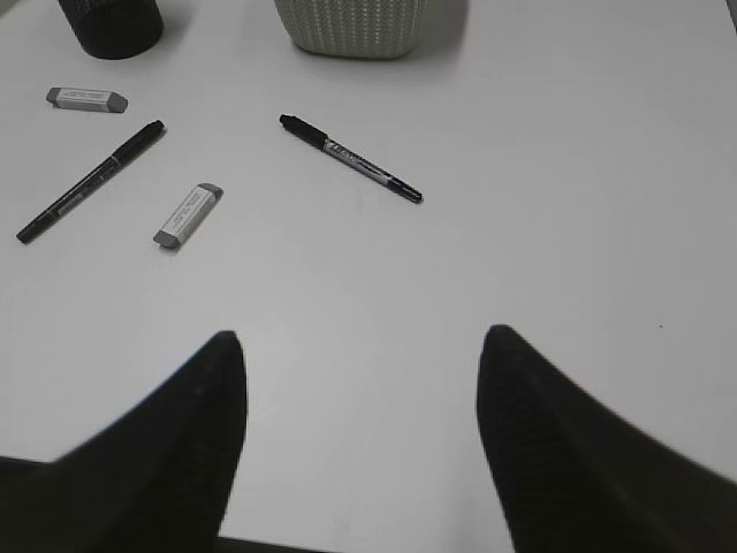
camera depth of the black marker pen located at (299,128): 45.8 cm
